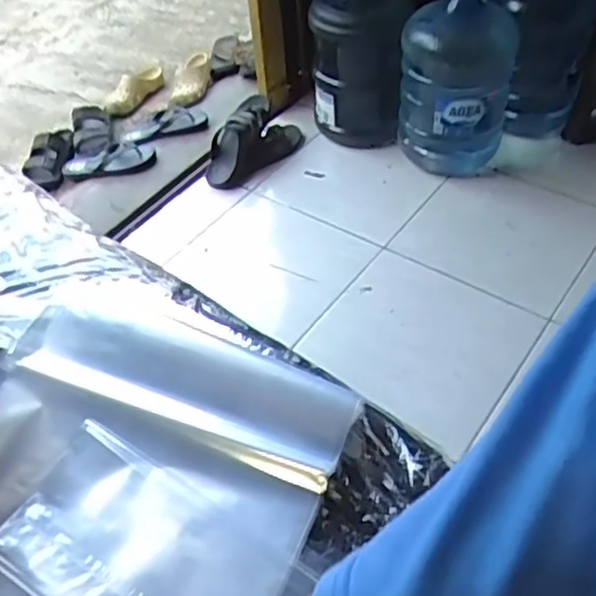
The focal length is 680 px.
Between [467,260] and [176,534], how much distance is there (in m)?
1.180

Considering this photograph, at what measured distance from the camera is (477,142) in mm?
1650

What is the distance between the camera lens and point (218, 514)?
1.690ft

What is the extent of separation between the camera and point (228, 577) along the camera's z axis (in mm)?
487

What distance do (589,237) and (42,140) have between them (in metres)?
1.493

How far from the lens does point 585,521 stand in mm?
202

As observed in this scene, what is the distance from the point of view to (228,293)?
1577 millimetres

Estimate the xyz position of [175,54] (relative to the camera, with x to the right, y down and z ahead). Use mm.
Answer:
(-448, -887, 2469)

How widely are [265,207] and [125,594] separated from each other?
1.324 meters

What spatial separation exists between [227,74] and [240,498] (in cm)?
199.3

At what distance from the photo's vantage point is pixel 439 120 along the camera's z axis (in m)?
1.580

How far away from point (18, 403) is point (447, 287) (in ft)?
3.553

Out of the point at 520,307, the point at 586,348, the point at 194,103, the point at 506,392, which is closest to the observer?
the point at 586,348

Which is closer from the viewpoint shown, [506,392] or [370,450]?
[370,450]

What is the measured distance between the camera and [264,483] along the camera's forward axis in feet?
1.694

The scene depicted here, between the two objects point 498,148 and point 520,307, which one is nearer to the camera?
point 520,307

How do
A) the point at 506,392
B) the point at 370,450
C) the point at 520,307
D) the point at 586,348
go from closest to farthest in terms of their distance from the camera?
the point at 586,348 → the point at 370,450 → the point at 506,392 → the point at 520,307

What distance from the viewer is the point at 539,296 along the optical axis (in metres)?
1.457

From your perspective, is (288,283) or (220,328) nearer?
(220,328)

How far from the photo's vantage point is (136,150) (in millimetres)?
1936

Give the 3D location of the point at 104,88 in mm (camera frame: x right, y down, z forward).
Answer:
(-691, -747, 2416)

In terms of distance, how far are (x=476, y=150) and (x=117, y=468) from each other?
1.359 meters

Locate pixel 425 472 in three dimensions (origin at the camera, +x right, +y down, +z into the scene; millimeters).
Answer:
(101, 139, 545)
